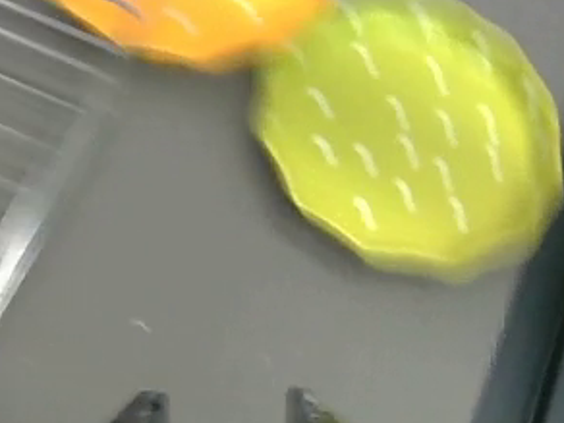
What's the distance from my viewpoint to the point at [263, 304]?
From the lens, the point at [263, 304] is about 43.9 cm away.
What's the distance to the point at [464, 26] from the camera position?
The estimated depth of the point at [464, 26] from the camera is 53.9 cm.
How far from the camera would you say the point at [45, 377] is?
From where the picture was taken, the point at [45, 377] is about 39.2 cm away.
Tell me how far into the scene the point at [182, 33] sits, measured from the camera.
The depth of the point at [182, 33] is 49.9 cm.
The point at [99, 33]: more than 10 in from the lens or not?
Yes.
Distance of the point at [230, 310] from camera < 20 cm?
No.
